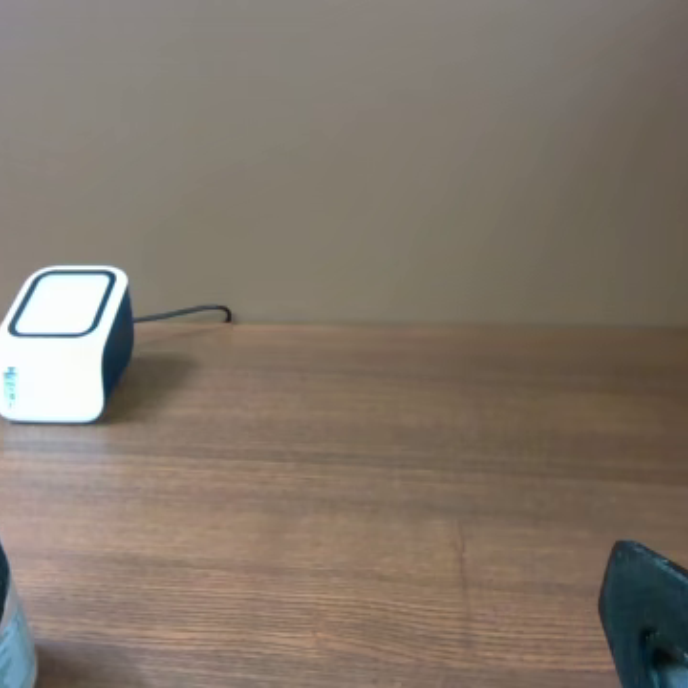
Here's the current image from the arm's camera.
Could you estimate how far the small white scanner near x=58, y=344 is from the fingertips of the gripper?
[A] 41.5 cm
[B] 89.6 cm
A

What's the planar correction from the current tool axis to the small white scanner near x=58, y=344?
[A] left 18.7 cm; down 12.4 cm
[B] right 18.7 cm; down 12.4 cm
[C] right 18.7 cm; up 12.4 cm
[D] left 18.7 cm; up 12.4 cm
A

